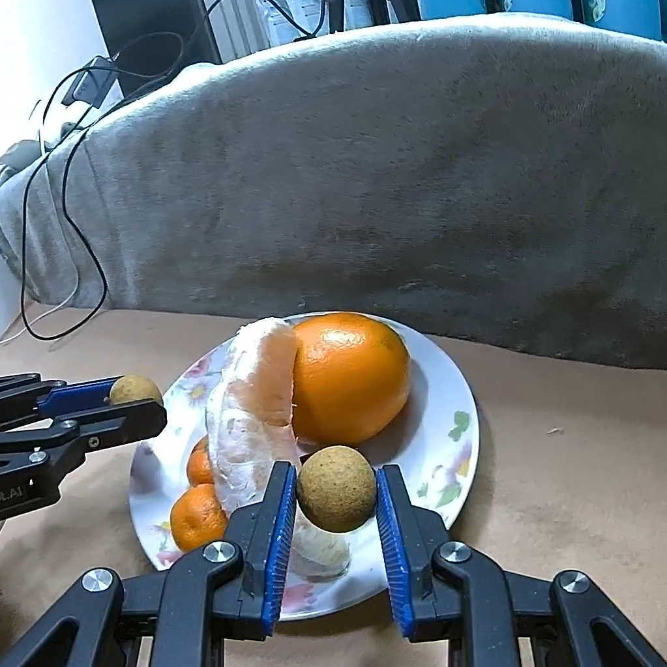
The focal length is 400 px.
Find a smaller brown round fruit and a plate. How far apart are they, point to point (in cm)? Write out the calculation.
Smaller brown round fruit: at (337, 478), depth ≈ 11.7 cm
Plate: at (435, 437), depth ≈ 18.2 cm
Offset across the image ≈ 4.7 cm
Depth offset = 18.2 - 11.7 = 6.5 cm
Total distance = √(offset across the image² + depth offset²) = √(4.7² + 6.5²) = 8.0 cm
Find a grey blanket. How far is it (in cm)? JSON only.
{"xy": [533, 184], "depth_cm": 15.6}
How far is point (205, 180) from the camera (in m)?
0.228
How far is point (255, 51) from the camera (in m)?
0.748
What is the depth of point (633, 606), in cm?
11.3
